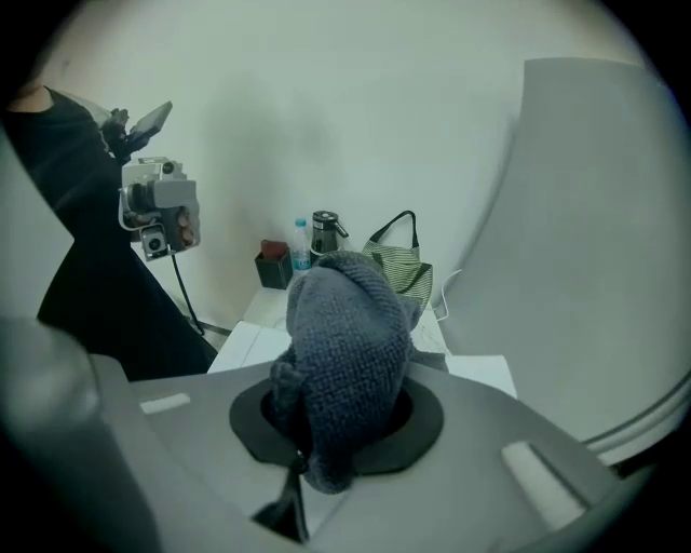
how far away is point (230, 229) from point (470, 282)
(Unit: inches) 30.7 inches
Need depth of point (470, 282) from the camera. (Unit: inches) 14.8 inches
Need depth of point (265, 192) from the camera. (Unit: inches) 16.9 inches
